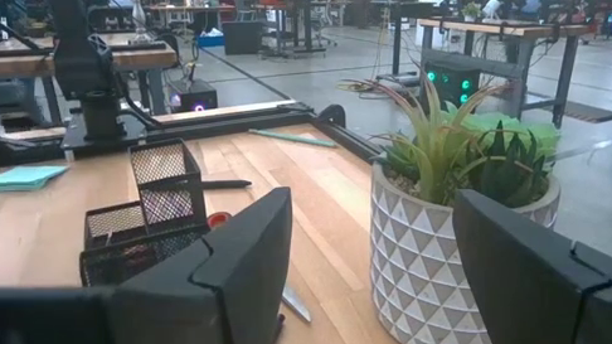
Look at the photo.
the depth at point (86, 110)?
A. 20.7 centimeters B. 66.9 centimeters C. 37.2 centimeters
B
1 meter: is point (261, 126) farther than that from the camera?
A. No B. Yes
A
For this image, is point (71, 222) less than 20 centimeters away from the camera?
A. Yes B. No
B
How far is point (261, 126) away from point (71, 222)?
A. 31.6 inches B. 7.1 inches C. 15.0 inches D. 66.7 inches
C
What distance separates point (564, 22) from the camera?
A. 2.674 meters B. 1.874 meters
A
